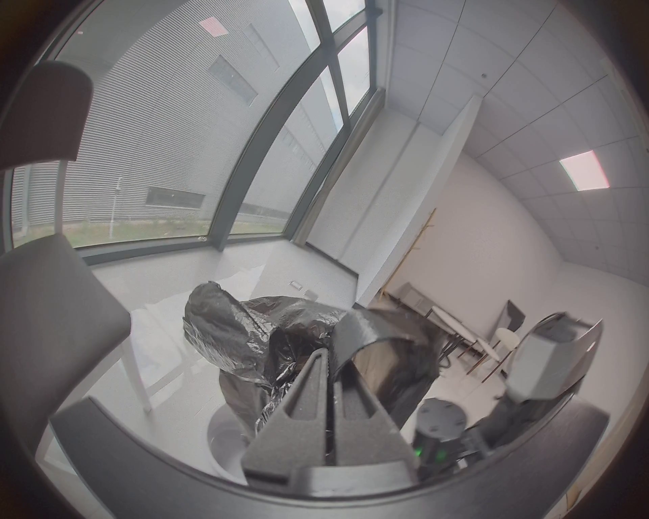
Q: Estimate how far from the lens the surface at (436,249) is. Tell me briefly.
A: Somewhere near 7.9 feet.
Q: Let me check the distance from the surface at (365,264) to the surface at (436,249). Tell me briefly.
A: Just about 3.8 feet.
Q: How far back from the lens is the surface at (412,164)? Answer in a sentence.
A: The surface at (412,164) sits about 7.9 feet away.
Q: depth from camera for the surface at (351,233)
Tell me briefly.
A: About 9.2 feet from the camera.
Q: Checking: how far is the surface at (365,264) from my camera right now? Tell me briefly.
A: Maybe 9.3 feet.
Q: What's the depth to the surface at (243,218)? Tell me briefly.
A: About 5.4 feet.
